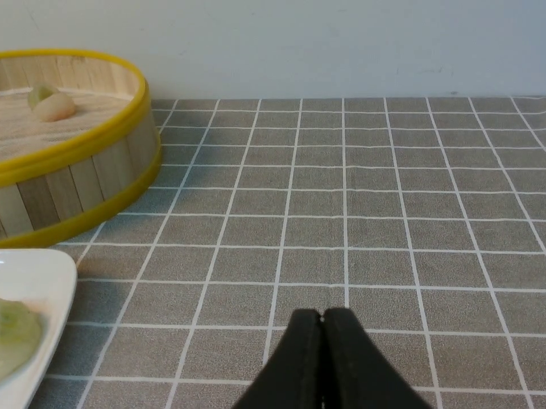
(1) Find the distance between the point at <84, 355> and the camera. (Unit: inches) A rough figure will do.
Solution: About 12 in
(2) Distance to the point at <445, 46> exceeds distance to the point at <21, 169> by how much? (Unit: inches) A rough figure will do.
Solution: About 8 in
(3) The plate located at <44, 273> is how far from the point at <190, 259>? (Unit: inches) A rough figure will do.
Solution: About 4 in
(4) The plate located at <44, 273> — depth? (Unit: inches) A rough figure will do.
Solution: About 14 in
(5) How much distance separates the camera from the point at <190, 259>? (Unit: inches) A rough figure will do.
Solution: About 15 in
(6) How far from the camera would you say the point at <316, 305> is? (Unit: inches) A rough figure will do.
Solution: About 13 in
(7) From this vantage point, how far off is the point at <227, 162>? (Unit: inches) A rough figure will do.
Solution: About 19 in
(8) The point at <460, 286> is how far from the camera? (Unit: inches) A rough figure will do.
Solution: About 13 in
